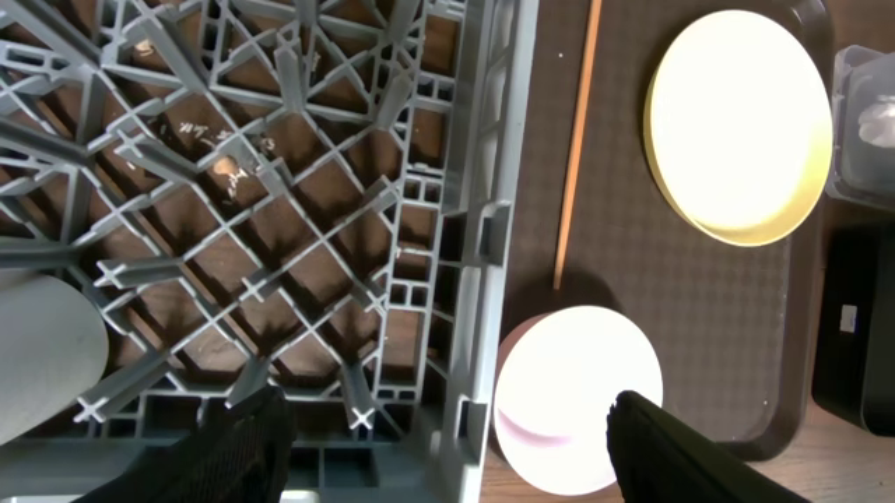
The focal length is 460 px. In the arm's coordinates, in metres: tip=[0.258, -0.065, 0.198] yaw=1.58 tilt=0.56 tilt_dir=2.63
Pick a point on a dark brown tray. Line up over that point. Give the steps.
Dark brown tray: at (719, 299)
Spot straight below the gripper: (355, 312)
Error right in the image ≈ 0.293 m
Error up in the image ≈ 0.004 m
Image right, in the arm's axes = (cos(yaw), sin(yaw)) = (cos(1.58), sin(1.58)) = (-0.009, 1.000)
Image up, in the arm's axes = (-sin(yaw), cos(yaw)) = (-1.000, -0.009)
Move = error right × image right + error up × image up = 0.293 × (-0.009, 1.000) + 0.004 × (-1.000, -0.009) = (-0.007, 0.293) m
Target = tip + move = (0.258, -0.065) + (-0.007, 0.293) = (0.251, 0.228) m
Length of the move = √((-0.007)² + 0.293²) = 0.293 m
Already lined up (within 0.02 m)? 0.293 ≥ 0.02, so no
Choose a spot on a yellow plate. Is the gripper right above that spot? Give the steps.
Yellow plate: at (737, 125)
Spot straight below the gripper: (355, 312)
Error right in the image ≈ 0.305 m
Error up in the image ≈ 0.148 m
Image right, in the arm's axes = (cos(yaw), sin(yaw)) = (cos(1.58), sin(1.58)) = (-0.009, 1.000)
Image up, in the arm's axes = (-sin(yaw), cos(yaw)) = (-1.000, -0.009)
Move = error right × image right + error up × image up = 0.305 × (-0.009, 1.000) + 0.148 × (-1.000, -0.009) = (-0.151, 0.304) m
Target = tip + move = (0.258, -0.065) + (-0.151, 0.304) = (0.107, 0.239) m
Length of the move = √((-0.151)² + 0.304²) = 0.339 m
Lined up (within 0.02 m)? 0.339 ≥ 0.02, so no
